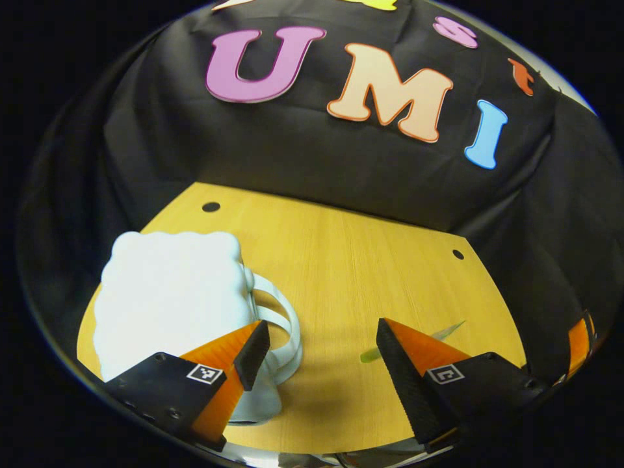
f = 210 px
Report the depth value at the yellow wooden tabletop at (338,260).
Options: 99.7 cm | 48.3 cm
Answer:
48.3 cm
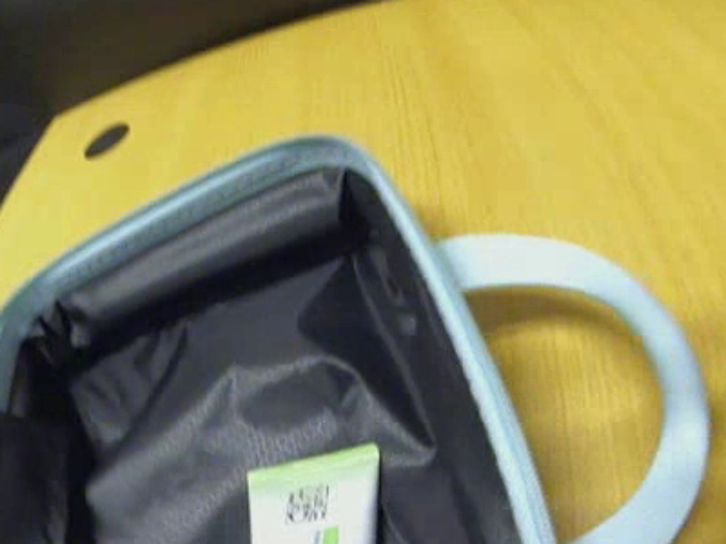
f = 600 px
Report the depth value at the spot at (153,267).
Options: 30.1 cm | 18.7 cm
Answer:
30.1 cm
